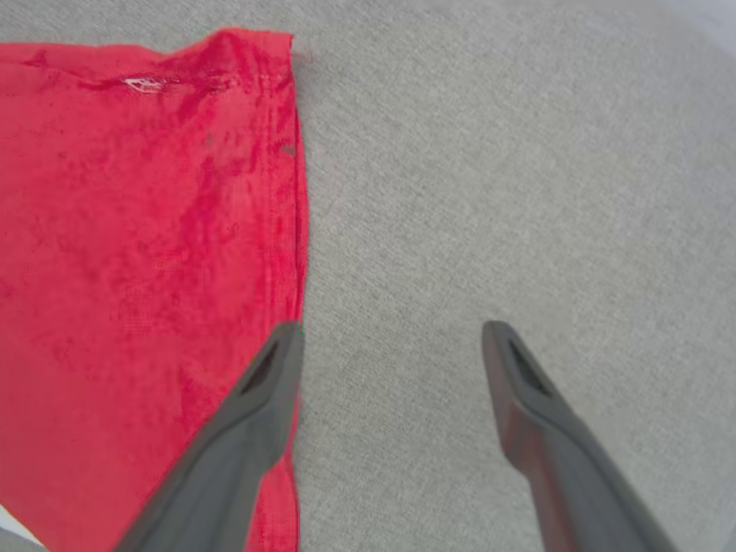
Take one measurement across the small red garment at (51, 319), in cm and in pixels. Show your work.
Actual size ≈ 25.4 cm
Opposite edges: (51, 44), (51, 550)
Size in pixels = 550 - 44 = 506 px
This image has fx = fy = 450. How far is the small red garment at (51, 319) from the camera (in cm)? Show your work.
Distance from the camera = focal length · actual size / size in pixels = 450 · 25.4 / 506 = 22.6 cm
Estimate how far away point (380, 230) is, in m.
0.245
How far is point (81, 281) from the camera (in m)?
0.221
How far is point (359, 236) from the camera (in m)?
0.243
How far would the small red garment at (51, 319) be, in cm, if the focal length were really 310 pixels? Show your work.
Distance from the camera = focal length · actual size / size in pixels = 310 · 25.4 / 506 = 15.6 cm
